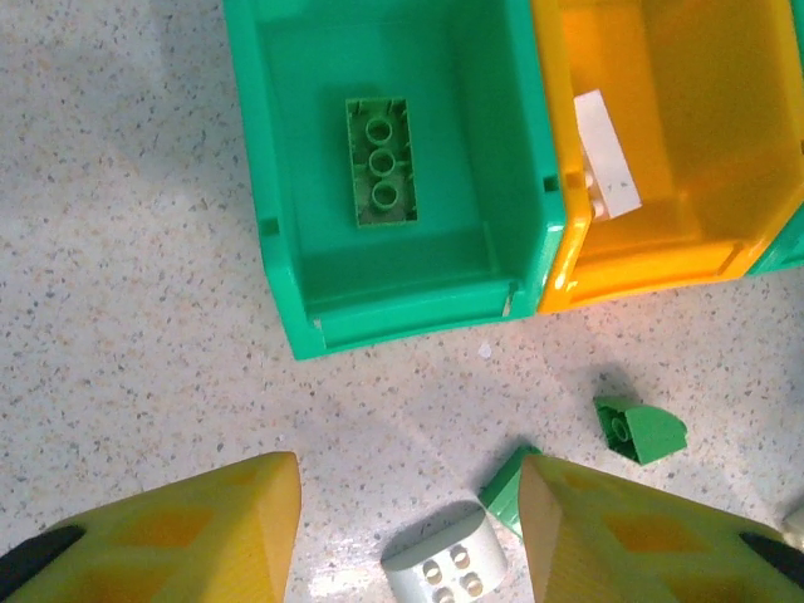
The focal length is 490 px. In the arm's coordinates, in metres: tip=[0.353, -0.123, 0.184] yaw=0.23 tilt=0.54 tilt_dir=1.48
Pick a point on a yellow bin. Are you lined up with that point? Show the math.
Yellow bin: at (696, 78)
Where the gripper would land: (352, 376)
Error right in the picture: about 0.181 m
Error up in the picture: about 0.158 m
Picture right, in the arm's axes = (cos(yaw), sin(yaw)) = (cos(0.23), sin(0.23)) = (0.974, 0.228)
Picture up, in the arm's axes = (-sin(yaw), cos(yaw)) = (-0.228, 0.974)
Move = error right * picture right + error up * picture up = 0.181 * (0.974, 0.228) + 0.158 * (-0.228, 0.974) = (0.140, 0.195) m
Target = tip + move = (0.353, -0.123) + (0.140, 0.195) = (0.493, 0.072) m
Length of the move = sqrt(0.140^2 + 0.195^2) = 0.240 m
Lined up (within 0.02 m)? 0.240 >= 0.02, so no
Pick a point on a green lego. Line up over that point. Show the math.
Green lego: at (641, 432)
Where the gripper would land: (352, 376)
Error right in the picture: about 0.147 m
Error up in the picture: about -0.029 m
Picture right, in the arm's axes = (cos(yaw), sin(yaw)) = (cos(0.23), sin(0.23)) = (0.974, 0.228)
Picture up, in the arm's axes = (-sin(yaw), cos(yaw)) = (-0.228, 0.974)
Move = error right * picture right + error up * picture up = 0.147 * (0.974, 0.228) + (-0.029) * (-0.228, 0.974) = (0.150, 0.005) m
Target = tip + move = (0.353, -0.123) + (0.150, 0.005) = (0.503, -0.118) m
Length of the move = sqrt(0.150^2 + 0.005^2) = 0.150 m
Already lined up (within 0.02 m)? 0.150 >= 0.02, so no
